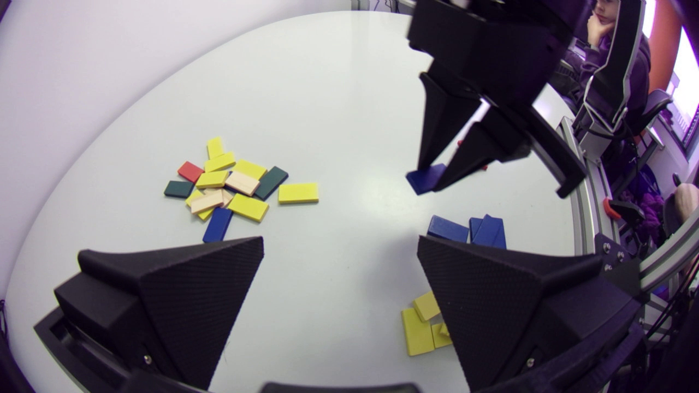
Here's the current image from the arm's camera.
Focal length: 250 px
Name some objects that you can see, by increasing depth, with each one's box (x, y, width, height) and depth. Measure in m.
yellow block: [431, 323, 22, 25], 0.160 m
yellow block: [401, 308, 34, 48], 0.162 m
yellow block: [413, 291, 27, 30], 0.176 m
yellow block: [228, 193, 41, 29], 0.243 m
yellow block: [278, 183, 41, 21], 0.256 m
beige wooden block: [225, 170, 34, 26], 0.257 m
dark green block: [164, 181, 30, 18], 0.260 m
yellow block: [196, 171, 33, 17], 0.263 m
dark green block: [254, 166, 34, 35], 0.265 m
yellow block: [233, 159, 34, 21], 0.274 m
red block: [177, 161, 27, 22], 0.276 m
yellow block: [204, 152, 31, 20], 0.288 m
yellow block: [207, 137, 17, 22], 0.306 m

